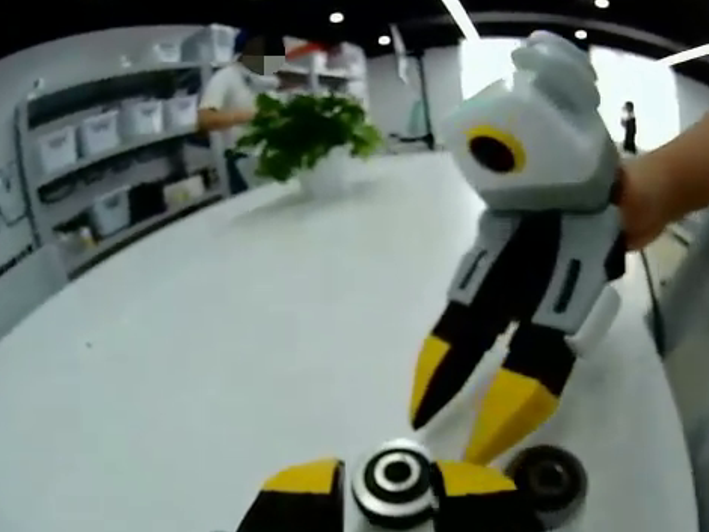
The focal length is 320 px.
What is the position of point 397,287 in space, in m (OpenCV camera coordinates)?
(0.042, 0.021, 0.316)

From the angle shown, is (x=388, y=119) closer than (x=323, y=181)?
No

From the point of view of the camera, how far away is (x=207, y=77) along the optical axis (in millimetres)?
1954

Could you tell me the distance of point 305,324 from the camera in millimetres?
277

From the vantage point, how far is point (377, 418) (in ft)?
0.561

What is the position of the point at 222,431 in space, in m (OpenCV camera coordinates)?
(-0.088, 0.103, 0.174)

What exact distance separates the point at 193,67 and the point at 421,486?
2.664 metres

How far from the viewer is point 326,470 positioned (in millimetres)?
89

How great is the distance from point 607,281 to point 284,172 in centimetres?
75.8

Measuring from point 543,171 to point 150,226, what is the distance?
2708 mm

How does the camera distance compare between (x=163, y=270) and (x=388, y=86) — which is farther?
(x=388, y=86)

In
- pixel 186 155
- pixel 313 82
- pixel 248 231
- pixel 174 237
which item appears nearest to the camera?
pixel 248 231

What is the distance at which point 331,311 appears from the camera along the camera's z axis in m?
0.293

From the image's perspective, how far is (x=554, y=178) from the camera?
0.114m

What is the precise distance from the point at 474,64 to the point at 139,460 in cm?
541.8

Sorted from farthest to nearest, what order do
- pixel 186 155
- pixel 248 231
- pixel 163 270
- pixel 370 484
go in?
pixel 186 155 > pixel 248 231 > pixel 163 270 > pixel 370 484

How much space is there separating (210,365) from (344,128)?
0.619 m

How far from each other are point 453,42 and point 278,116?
192.62 inches

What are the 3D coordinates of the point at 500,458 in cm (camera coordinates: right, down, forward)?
(7.3, 9.6, 12.9)

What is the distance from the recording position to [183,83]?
81.44 inches

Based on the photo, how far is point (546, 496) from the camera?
0.290ft

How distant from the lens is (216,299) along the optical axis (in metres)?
0.358

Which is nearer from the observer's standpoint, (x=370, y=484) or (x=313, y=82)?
(x=370, y=484)
